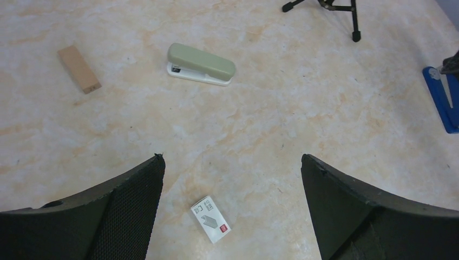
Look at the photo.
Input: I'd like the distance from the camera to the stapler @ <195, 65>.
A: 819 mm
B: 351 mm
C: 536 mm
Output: B
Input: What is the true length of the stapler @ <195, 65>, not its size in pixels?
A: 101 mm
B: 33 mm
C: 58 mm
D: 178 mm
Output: A
